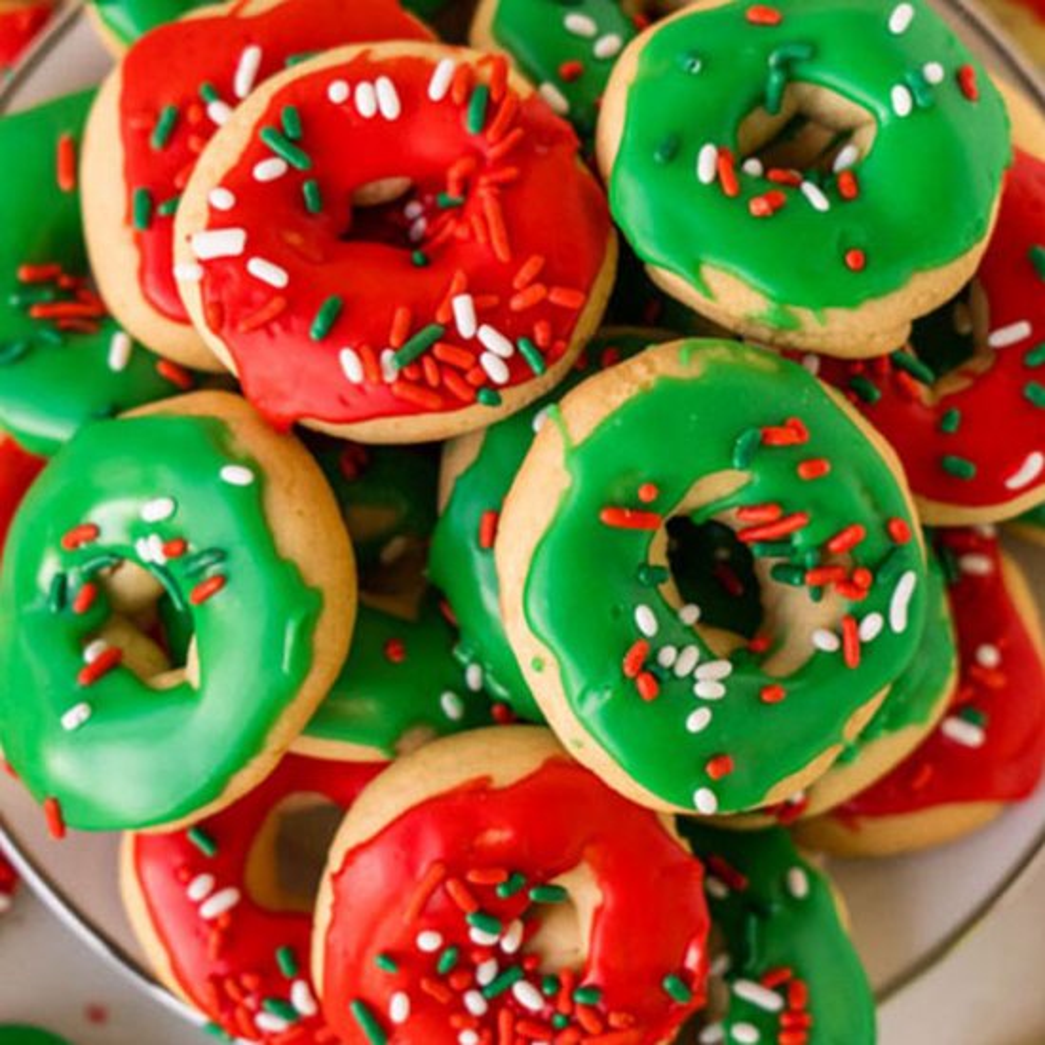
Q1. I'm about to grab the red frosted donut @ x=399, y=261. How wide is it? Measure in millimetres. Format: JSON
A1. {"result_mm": 55}

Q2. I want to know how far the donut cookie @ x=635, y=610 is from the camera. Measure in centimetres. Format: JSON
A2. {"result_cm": 29}

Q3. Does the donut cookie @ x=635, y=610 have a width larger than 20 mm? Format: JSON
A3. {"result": true}

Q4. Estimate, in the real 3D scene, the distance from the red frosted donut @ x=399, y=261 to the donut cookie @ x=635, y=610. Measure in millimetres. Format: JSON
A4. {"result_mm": 54}

